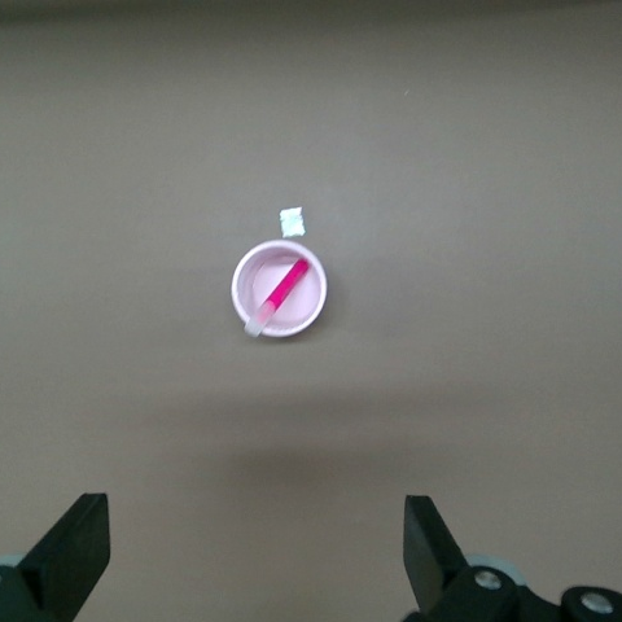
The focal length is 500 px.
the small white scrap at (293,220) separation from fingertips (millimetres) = 437
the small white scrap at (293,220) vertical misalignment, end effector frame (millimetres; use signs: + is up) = 134
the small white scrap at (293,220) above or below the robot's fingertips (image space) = above
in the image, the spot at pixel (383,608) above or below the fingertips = below
